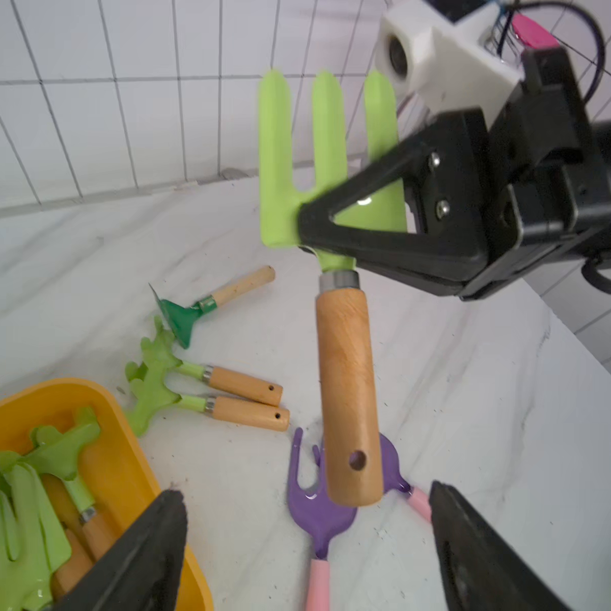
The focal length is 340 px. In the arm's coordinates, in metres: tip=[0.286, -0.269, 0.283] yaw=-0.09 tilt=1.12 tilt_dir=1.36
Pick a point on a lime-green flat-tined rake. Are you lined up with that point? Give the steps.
Lime-green flat-tined rake: at (352, 448)
Going straight down, the gripper lands at: (226, 551)
Gap right in the picture ≈ 0.023 m
Gap up in the picture ≈ 0.018 m
Picture right, in the arm's axes = (cos(yaw), sin(yaw)) = (cos(-0.09), sin(-0.09)) = (0.996, -0.090)
Picture up, in the arm's axes = (-sin(yaw), cos(yaw)) = (0.090, 0.996)
Move = gap right × picture right + gap up × picture up = 0.023 × (0.996, -0.090) + 0.018 × (0.090, 0.996) = (0.025, 0.016) m
Goal = tip + move = (0.286, -0.269) + (0.025, 0.016) = (0.311, -0.253) m
Distance to move = √(0.025² + 0.016²) = 0.030 m
Lined up (within 0.02 m)? 0.030 ≥ 0.02, so no
